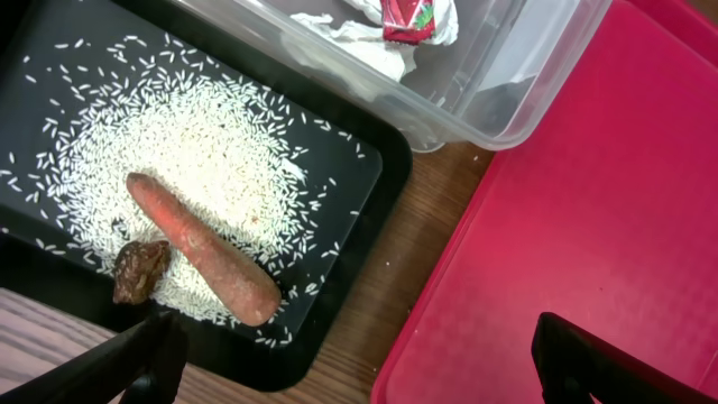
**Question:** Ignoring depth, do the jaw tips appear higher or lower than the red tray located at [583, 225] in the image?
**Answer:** In the image, the jaw tips appear lower than the red tray located at [583, 225].

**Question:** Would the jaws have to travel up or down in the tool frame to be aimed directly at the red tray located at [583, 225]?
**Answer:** In the tool frame, pointing straight at the red tray located at [583, 225] requires the gripper to move down.

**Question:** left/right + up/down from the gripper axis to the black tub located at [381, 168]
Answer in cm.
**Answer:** It's 1.6 cm right and 2.2 cm down in the gripper's frame.

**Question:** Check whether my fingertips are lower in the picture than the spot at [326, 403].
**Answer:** No.

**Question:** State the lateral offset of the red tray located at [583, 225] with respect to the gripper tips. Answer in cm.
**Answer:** Just about 18.3 cm right.

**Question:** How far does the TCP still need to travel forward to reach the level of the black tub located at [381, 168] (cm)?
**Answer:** 17.8 cm.

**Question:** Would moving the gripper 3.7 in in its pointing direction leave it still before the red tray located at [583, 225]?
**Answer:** Yes

